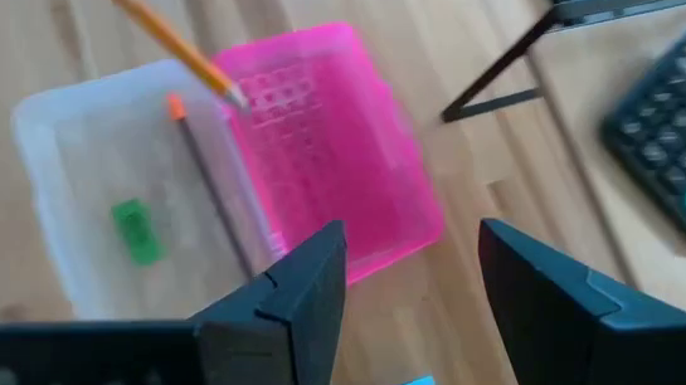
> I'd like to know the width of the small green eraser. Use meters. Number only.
0.023
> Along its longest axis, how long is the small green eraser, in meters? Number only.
0.050
